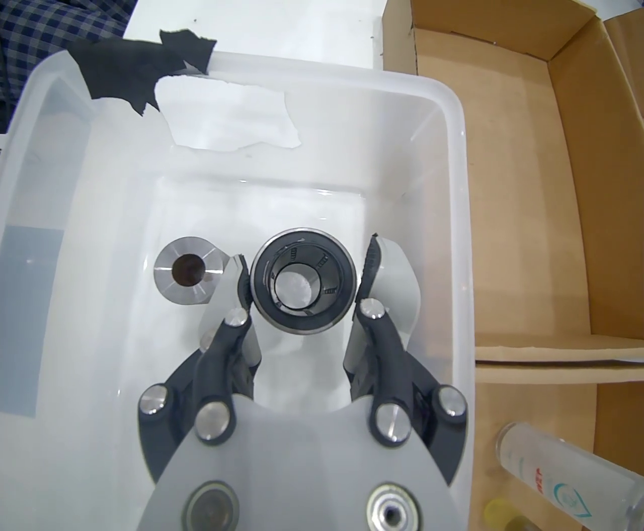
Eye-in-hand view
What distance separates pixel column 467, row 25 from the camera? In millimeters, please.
About 225 mm from the camera.
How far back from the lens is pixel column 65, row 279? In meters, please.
Its depth is about 0.154 m.
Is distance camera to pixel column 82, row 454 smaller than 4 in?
No.
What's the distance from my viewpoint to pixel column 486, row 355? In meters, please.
That's 0.121 m.
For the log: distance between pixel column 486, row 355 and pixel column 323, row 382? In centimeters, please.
Roughly 10.8 cm in a straight line.
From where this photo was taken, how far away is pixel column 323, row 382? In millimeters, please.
Roughly 176 mm from the viewpoint.
